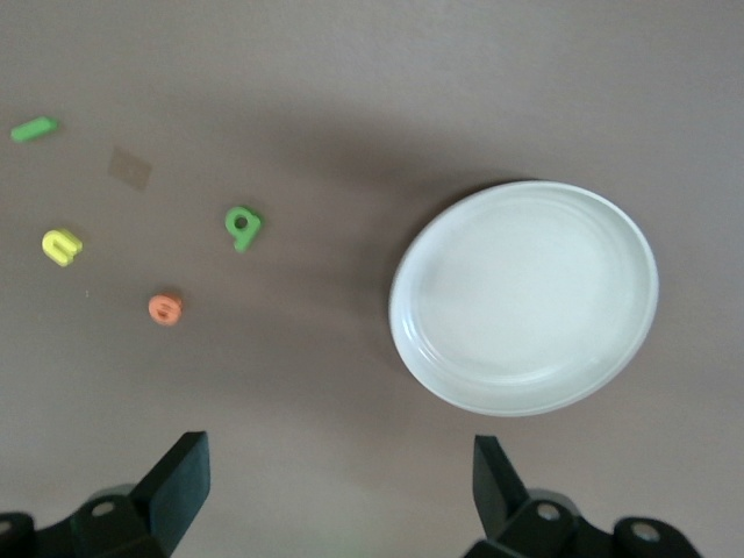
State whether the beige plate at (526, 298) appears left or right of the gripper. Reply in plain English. Aligning the TCP with the beige plate at (526, 298) requires a shift to the right.
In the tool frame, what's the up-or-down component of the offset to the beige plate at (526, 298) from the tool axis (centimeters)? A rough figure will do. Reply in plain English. According to the wrist camera, the beige plate at (526, 298) sits relative to the claw's center line at 2 centimetres up.
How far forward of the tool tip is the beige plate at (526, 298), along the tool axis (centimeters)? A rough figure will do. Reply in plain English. Along where the gripper points, the separation between its tips and the beige plate at (526, 298) is 20 centimetres.
